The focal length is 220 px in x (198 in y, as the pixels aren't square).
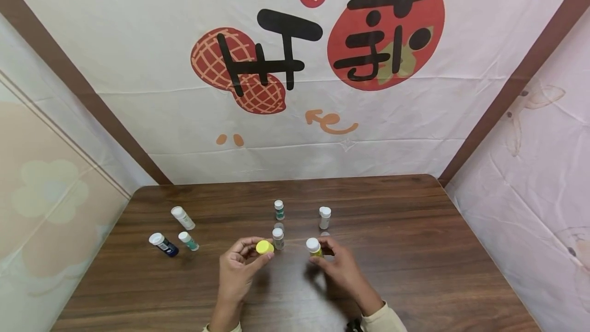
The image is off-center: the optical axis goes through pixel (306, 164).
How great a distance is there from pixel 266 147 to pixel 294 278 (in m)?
0.378

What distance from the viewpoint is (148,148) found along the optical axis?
0.572 meters

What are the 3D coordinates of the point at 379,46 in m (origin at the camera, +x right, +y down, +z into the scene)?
(0.150, -0.270, 0.455)

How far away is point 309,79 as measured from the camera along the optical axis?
1.613 ft

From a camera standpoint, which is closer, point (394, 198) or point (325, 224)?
point (325, 224)

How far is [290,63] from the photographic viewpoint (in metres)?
0.459

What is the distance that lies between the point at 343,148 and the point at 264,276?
43.5 centimetres

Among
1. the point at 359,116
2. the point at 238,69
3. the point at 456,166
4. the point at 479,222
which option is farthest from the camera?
the point at 456,166

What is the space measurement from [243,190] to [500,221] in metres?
0.727

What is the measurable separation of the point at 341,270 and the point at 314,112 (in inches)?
15.63

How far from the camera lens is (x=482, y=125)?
2.021 ft

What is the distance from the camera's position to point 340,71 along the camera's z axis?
1.597ft

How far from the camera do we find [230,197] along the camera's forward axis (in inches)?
27.21

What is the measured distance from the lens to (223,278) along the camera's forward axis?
0.365 metres

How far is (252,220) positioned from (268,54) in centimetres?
46.9

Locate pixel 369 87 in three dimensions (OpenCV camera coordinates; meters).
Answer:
(0.149, -0.204, 0.519)

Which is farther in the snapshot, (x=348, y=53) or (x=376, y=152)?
(x=376, y=152)

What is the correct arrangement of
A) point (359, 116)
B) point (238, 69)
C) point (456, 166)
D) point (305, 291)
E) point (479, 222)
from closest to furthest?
point (238, 69)
point (305, 291)
point (359, 116)
point (479, 222)
point (456, 166)

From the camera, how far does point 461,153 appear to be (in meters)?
0.699

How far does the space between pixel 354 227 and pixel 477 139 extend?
465 mm

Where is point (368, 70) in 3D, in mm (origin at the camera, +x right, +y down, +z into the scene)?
(139, -234, 490)

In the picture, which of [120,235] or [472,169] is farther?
[472,169]

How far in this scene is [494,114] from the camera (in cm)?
58.6
